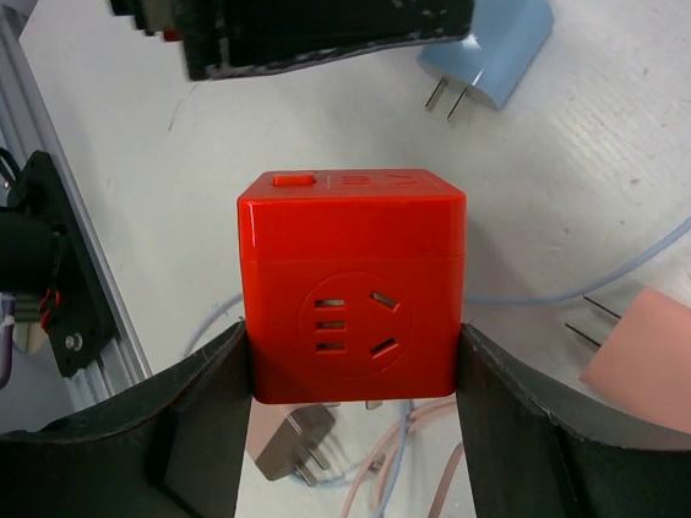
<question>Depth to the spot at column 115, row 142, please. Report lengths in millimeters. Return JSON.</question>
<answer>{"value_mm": 388}</answer>
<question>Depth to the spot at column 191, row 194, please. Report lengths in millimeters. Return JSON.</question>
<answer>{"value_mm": 331}</answer>
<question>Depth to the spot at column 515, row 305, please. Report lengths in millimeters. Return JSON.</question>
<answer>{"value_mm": 206}</answer>
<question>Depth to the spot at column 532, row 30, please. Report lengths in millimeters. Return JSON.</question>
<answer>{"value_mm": 194}</answer>
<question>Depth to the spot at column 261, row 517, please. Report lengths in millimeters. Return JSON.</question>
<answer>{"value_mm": 272}</answer>
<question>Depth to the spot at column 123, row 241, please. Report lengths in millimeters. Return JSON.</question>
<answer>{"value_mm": 371}</answer>
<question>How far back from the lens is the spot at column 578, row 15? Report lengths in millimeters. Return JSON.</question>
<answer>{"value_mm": 203}</answer>
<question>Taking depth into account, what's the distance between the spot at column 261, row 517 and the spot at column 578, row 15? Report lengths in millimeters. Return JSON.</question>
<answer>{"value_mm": 300}</answer>
